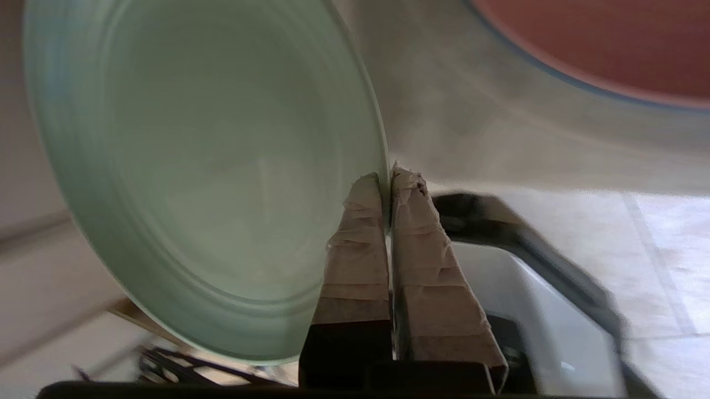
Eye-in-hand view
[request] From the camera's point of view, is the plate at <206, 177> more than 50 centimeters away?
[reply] no
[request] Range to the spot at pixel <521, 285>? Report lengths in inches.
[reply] 15.7 inches
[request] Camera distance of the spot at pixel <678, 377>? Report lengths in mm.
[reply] 585 millimeters
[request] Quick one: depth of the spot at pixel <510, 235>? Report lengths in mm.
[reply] 419 millimeters
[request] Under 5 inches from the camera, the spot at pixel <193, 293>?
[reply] no
